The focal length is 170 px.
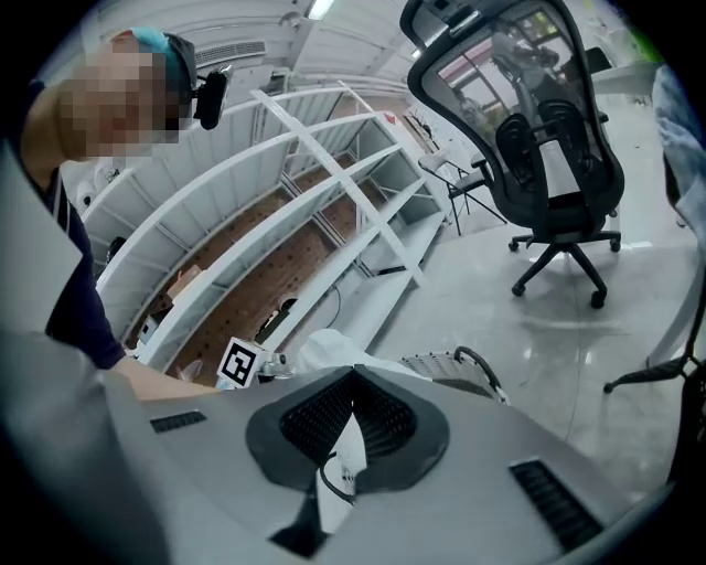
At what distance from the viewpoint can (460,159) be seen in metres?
2.517

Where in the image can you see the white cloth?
[325, 352]

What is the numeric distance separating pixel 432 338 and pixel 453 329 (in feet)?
0.392

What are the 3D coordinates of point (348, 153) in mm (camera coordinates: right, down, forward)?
(-65, -1537, 1693)

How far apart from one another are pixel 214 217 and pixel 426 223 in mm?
1880

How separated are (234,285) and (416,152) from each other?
7.050ft

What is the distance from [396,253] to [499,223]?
91.4 cm

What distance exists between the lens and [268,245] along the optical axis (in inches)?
44.95

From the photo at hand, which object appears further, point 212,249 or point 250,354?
point 212,249

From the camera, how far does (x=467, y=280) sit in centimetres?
93.0

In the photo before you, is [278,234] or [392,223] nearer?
[278,234]

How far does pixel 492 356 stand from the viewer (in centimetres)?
53.2

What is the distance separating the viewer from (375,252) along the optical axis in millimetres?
1780

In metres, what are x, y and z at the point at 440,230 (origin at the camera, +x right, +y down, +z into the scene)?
(0.971, -0.593, 1.692)

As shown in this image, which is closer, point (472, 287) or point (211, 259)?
point (472, 287)

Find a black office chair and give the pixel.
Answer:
[552,145]

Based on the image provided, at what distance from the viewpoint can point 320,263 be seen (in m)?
1.516

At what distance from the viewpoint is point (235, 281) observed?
41.94 inches

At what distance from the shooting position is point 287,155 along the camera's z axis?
0.974m
